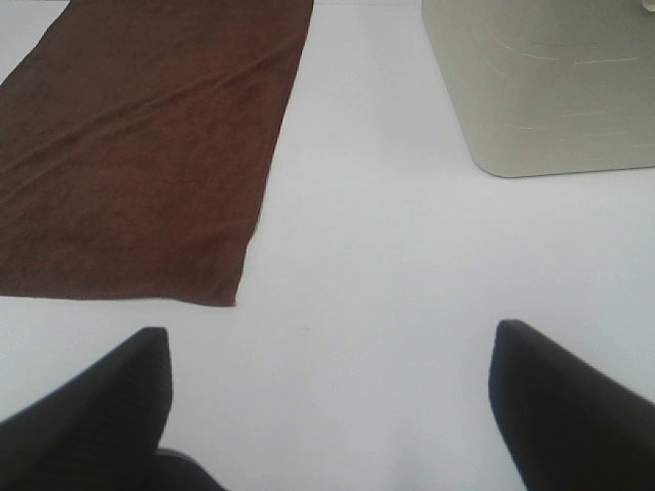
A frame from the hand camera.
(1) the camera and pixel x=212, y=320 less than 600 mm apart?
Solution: Yes.
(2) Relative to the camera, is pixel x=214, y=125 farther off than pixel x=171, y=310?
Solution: Yes.
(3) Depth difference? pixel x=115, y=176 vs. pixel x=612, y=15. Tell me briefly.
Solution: My estimate is 149 mm.
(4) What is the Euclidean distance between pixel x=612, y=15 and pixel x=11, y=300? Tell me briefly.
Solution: Best guess: 465 mm.
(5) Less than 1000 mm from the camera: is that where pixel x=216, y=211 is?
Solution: Yes.
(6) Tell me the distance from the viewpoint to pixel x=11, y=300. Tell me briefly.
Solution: 396 mm or so.
